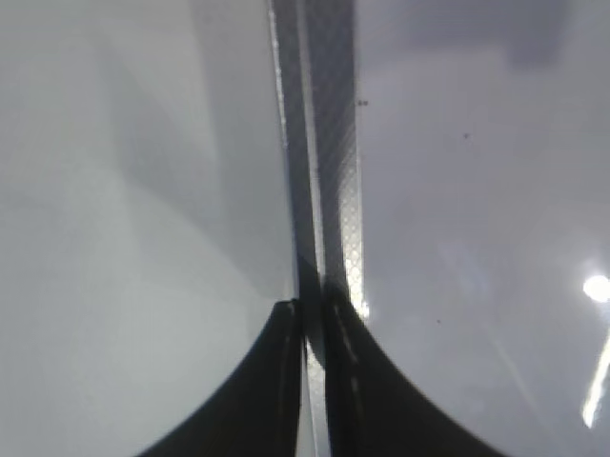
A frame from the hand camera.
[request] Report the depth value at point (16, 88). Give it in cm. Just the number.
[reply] 13.1
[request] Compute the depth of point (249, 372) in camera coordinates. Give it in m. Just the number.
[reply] 0.084
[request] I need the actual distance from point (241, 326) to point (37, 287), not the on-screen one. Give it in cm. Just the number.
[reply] 7.1
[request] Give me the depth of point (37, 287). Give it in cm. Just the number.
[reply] 16.0
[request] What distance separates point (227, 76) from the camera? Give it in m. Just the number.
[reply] 0.135
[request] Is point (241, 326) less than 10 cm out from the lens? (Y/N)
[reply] N
